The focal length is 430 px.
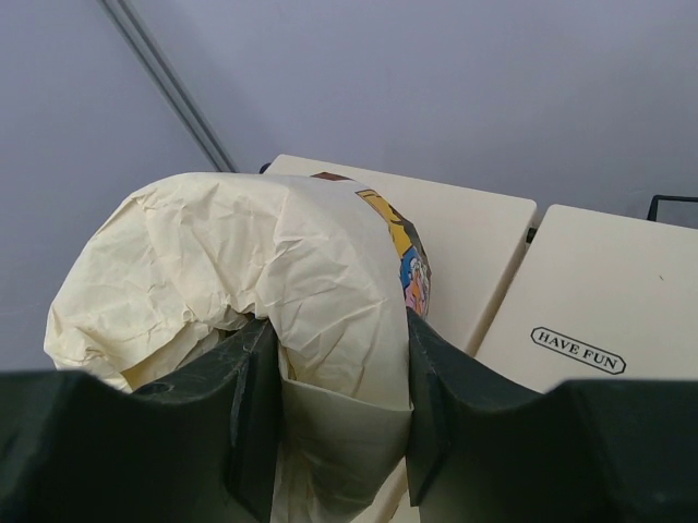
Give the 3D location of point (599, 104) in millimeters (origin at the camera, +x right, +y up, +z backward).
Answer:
(255, 161, -434)

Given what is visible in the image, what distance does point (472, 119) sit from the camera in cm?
51.3

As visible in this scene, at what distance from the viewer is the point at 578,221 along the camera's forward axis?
245mm

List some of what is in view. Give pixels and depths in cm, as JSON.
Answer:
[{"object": "roll", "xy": [251, 277], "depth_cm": 11.3}, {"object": "top boards", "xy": [589, 295], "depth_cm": 21.6}]

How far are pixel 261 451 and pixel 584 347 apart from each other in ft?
0.565

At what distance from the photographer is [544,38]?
40.9cm

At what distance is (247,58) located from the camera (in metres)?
0.589

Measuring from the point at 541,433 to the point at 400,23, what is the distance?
50.1 centimetres

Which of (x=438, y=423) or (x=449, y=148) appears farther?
(x=449, y=148)

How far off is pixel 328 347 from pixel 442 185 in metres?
0.223

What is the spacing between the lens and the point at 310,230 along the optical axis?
0.356 ft

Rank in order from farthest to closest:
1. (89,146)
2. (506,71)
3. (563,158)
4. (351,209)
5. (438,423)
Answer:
(89,146), (563,158), (506,71), (351,209), (438,423)

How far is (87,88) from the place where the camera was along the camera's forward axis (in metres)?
0.591

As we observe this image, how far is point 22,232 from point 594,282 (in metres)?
0.659

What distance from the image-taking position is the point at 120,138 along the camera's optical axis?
644 millimetres

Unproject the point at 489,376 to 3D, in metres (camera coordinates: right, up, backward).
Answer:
(0.027, -0.022, -0.082)

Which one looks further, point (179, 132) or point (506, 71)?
point (179, 132)

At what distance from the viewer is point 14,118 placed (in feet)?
1.738
